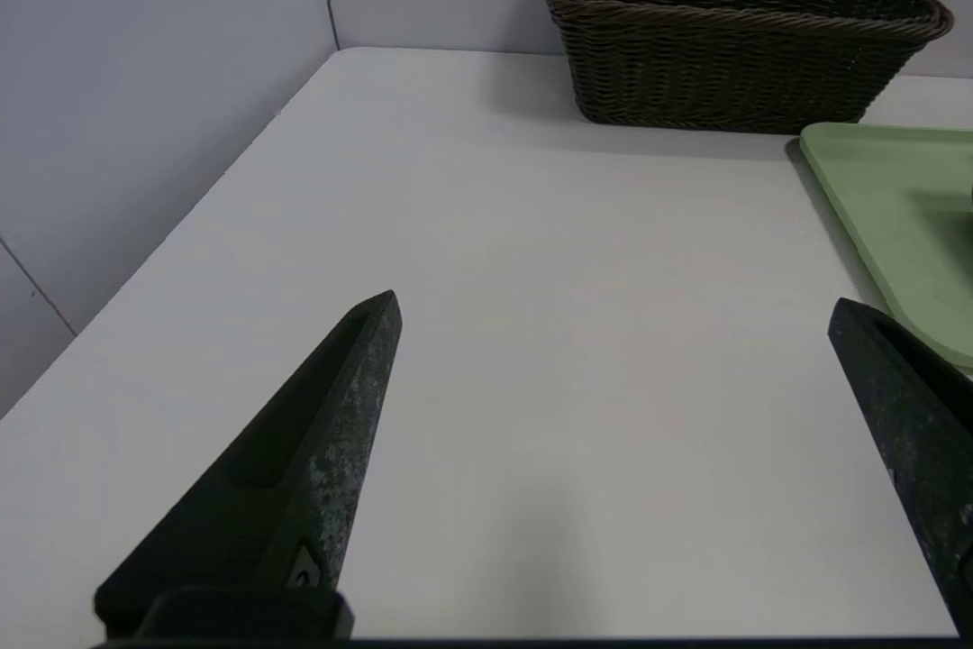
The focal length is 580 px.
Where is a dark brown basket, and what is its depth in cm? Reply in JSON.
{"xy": [759, 66], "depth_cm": 43.0}
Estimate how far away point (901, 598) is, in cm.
20.8
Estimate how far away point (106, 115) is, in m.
0.337
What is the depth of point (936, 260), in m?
0.358
